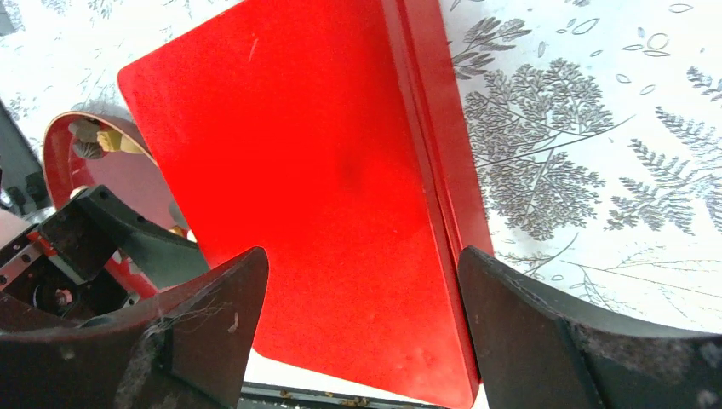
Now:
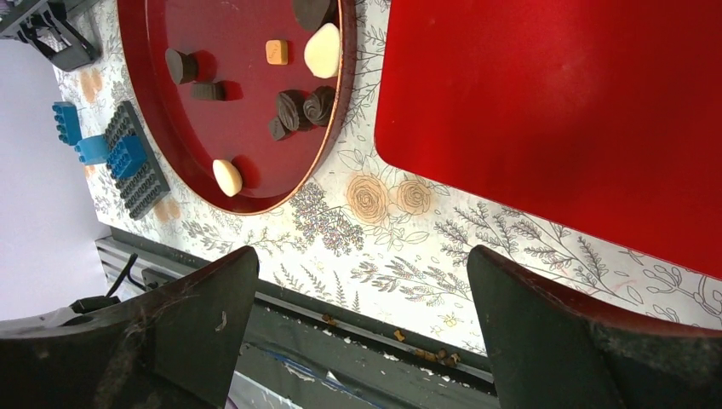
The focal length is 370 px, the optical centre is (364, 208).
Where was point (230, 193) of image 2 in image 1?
hidden
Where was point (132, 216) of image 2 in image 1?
hidden
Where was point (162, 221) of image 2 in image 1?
hidden
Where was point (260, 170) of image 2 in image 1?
hidden
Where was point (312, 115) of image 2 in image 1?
hidden
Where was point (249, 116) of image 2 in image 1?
hidden
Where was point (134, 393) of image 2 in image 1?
on the gripper
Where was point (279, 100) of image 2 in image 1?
hidden
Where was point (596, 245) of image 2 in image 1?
hidden
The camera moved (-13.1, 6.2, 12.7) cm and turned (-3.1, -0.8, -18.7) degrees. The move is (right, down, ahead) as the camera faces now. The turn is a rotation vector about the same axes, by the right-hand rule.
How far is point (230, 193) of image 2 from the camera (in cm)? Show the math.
Match in image 1: hidden, so can't triangulate
Depth by eye ≈ 36.2 cm
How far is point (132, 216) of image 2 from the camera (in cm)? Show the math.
Match in image 1: hidden, so can't triangulate
Depth by eye ≈ 53.7 cm
